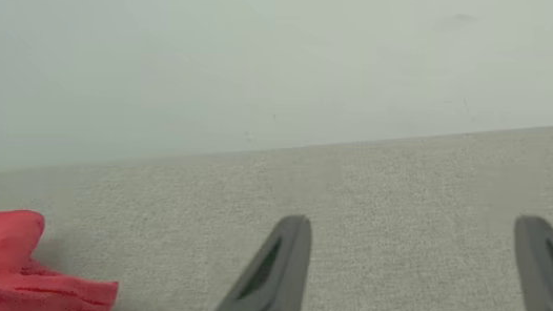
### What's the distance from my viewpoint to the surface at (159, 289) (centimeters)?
32.5 centimeters

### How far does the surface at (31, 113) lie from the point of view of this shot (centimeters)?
69.5 centimeters

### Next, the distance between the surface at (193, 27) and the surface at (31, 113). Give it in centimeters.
22.9 centimeters

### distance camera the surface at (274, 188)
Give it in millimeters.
413 millimeters

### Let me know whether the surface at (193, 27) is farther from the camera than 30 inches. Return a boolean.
false

